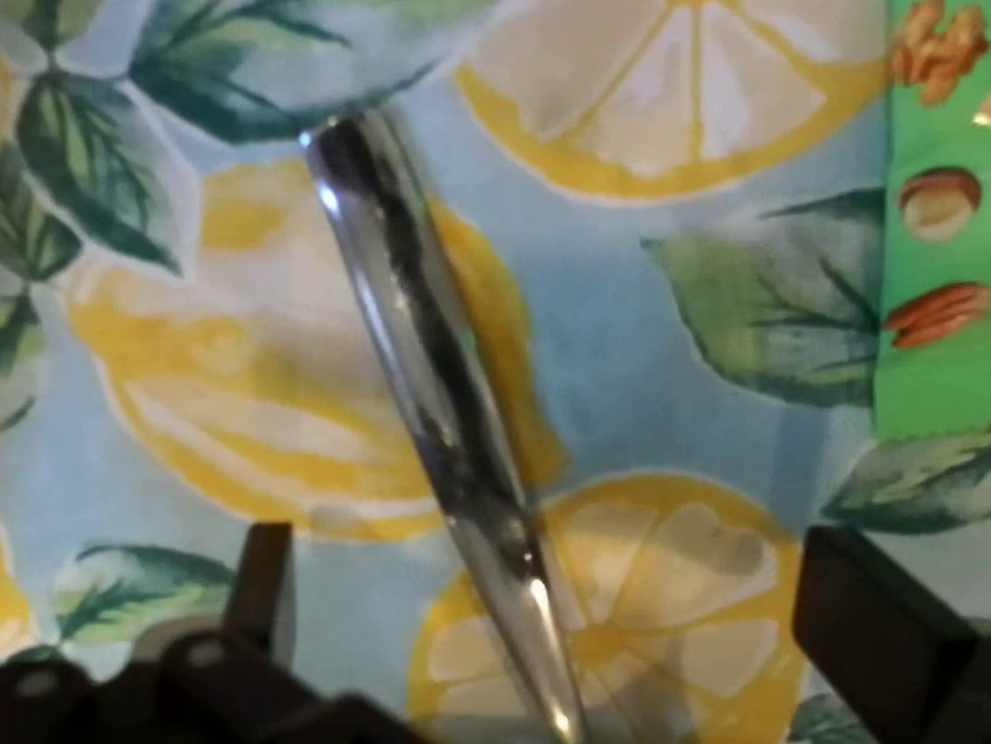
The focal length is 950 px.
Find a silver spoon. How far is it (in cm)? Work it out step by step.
Pixel: (455, 420)
Edge pixels: (417, 449), (501, 418)
Size in the image = √((501 - 417)² + (449 - 418)²) = 90 px
Actual size ≈ 1.6 cm
Depth = focal length · actual size / size in the image = 950 · 1.6 / 90 = 16.9 cm
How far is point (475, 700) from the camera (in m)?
0.19
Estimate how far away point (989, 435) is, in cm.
16.3
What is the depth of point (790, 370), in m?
0.16
